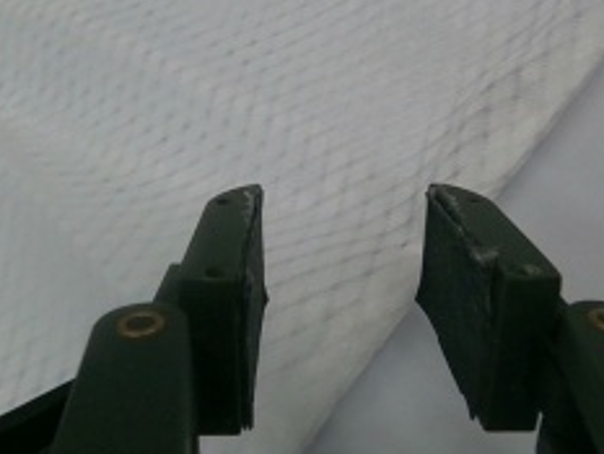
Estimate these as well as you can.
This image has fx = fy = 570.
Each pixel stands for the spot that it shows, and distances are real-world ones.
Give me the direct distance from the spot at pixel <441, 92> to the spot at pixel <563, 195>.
approx 4.5 centimeters
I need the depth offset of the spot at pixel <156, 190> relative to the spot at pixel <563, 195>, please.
About 2.9 centimeters further away.
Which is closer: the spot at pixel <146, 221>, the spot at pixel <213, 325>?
The closer one is the spot at pixel <213, 325>.
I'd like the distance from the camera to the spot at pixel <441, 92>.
About 15.9 centimeters from the camera.
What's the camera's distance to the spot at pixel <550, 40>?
The camera is 15.6 centimeters from the spot at pixel <550, 40>.
